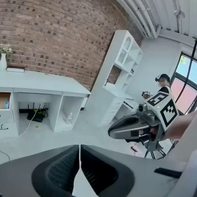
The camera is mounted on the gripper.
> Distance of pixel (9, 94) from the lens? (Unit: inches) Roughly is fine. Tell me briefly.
Measured from the camera, pixel (9, 94) is 22 inches away.
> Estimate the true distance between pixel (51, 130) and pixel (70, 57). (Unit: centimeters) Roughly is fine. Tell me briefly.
Between pixel (51, 130) and pixel (70, 57), the distance is 132 centimeters.
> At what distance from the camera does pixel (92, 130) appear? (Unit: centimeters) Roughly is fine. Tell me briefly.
Measured from the camera, pixel (92, 130) is 163 centimeters away.
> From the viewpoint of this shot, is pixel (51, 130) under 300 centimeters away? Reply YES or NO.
YES.
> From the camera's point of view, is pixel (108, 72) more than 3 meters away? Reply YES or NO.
NO.
